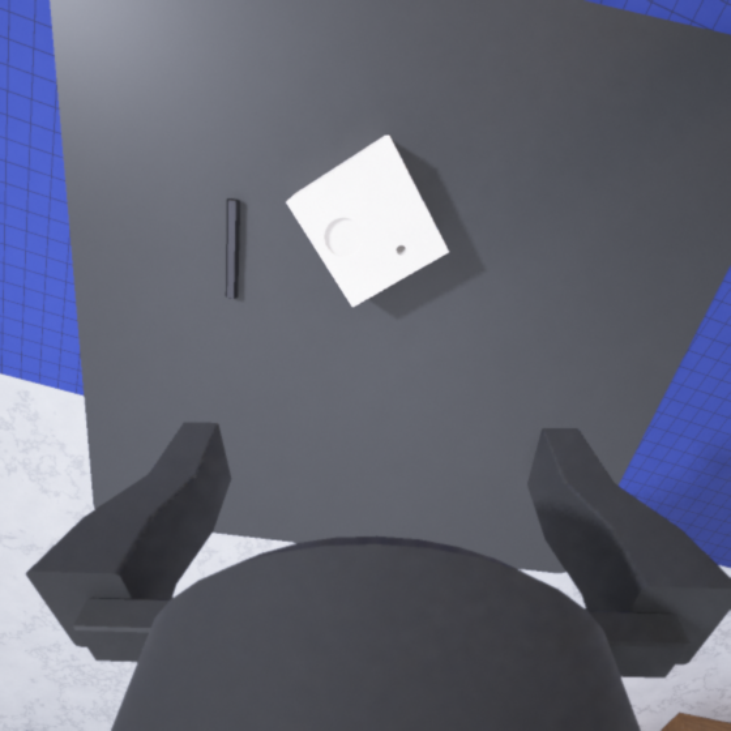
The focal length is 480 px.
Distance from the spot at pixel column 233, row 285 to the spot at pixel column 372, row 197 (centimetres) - 10.3 cm
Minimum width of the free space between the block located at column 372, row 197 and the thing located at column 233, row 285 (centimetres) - 3.1 cm
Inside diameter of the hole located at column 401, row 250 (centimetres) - 0.6 cm
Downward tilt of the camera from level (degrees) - 64°
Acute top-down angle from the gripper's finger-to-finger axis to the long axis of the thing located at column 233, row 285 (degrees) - 82°
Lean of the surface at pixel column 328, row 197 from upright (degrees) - 90°
